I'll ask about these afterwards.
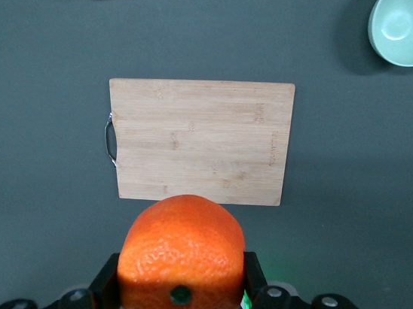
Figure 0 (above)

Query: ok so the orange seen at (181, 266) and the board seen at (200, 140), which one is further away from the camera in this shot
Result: It would be the board.
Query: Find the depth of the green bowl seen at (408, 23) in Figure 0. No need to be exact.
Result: Looks like 48 cm.
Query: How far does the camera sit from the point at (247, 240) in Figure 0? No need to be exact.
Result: Roughly 63 cm.
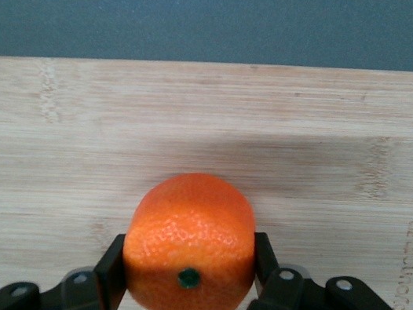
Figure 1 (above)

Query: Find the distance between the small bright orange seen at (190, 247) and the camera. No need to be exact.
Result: About 13 cm from the camera.
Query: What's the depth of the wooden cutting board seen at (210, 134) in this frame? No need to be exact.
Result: It's 17 cm away.
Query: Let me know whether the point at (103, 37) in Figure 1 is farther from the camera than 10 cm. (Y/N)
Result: Y
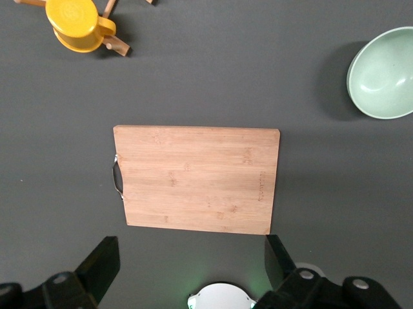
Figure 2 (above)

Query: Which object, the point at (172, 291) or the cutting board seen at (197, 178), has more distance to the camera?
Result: The point at (172, 291) lies farther out.
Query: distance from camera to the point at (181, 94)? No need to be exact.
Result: 48 cm.
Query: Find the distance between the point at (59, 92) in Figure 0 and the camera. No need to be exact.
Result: Roughly 55 cm.
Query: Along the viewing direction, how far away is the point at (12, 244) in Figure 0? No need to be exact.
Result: Its depth is about 66 cm.
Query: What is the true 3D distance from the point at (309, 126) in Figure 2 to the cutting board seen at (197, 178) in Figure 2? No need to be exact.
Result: Roughly 24 cm.
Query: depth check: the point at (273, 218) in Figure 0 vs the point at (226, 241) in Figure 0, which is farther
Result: The point at (273, 218) in Figure 0 is further away.
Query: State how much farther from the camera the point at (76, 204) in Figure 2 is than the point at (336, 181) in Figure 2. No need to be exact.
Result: I'd say 9 cm.
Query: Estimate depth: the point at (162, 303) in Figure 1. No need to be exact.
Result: The point at (162, 303) in Figure 1 sits about 13 cm away.
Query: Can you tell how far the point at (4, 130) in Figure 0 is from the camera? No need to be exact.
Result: Its depth is about 58 cm.
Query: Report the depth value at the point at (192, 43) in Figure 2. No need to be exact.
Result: Roughly 45 cm from the viewpoint.
